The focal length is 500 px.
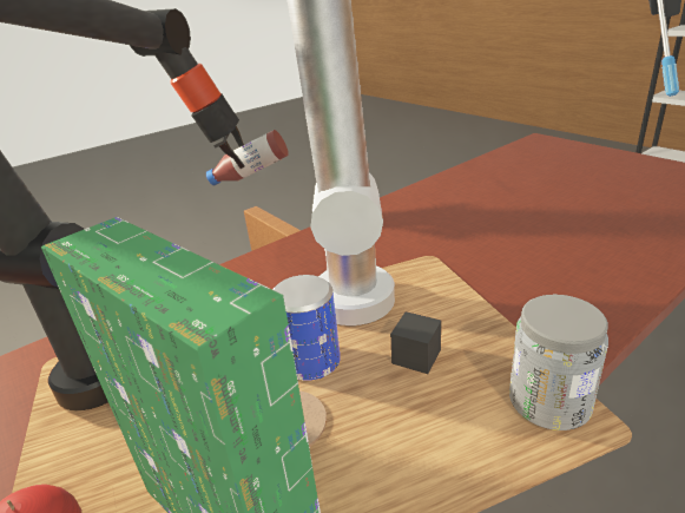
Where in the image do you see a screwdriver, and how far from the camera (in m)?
(669, 60), 0.550 m

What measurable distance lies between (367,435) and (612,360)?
0.315 meters

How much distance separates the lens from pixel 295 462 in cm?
33.2

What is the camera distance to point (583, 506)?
1.230 m

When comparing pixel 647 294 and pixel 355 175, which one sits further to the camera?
pixel 647 294

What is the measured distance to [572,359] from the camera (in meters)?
0.458

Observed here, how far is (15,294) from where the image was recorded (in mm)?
2348

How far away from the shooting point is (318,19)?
1.684 feet

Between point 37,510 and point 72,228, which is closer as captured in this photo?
point 37,510

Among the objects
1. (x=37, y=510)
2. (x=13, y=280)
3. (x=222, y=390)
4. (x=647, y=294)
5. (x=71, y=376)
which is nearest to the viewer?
(x=222, y=390)

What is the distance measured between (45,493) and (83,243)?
9.03 inches

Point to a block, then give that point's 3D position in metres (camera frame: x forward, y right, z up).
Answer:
[415, 342], at (0.580, 0.086, -0.101)

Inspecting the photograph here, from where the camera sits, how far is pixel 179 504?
418 millimetres

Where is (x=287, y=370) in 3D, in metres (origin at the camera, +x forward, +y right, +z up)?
(0.299, -0.033, -0.068)

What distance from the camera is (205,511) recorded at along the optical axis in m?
0.369

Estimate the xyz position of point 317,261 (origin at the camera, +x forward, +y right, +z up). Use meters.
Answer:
(0.855, -0.042, -0.008)

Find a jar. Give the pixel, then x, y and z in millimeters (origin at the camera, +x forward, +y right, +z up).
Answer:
(558, 361), at (461, 202, -98)

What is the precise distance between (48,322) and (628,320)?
70.9 centimetres

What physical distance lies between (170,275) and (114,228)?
98 mm

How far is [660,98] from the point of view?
70.84 inches

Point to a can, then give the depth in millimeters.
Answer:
(311, 326), 559 millimeters
